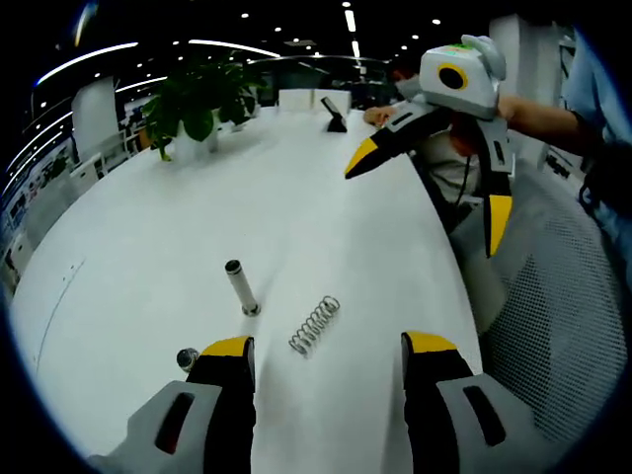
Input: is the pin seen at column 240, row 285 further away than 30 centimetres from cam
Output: Nope
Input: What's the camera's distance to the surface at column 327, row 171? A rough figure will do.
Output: 40 centimetres
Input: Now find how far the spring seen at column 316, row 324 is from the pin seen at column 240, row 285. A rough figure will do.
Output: 7 centimetres
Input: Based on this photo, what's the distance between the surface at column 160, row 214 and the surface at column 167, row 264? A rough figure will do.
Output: 14 centimetres
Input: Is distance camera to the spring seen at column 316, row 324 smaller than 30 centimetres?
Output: Yep
